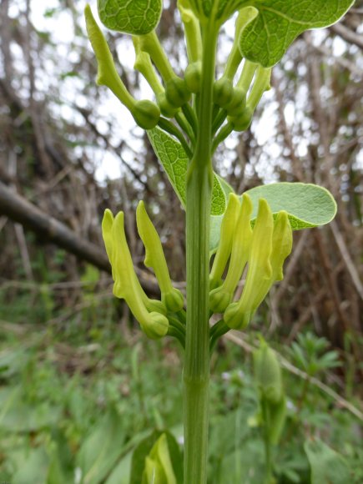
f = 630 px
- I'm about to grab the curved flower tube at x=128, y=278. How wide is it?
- 0.2 inches
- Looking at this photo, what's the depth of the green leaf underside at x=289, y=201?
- 5.2 inches
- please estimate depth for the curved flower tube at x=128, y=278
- 4.9 inches
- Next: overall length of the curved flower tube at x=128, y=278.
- 1.0 inches
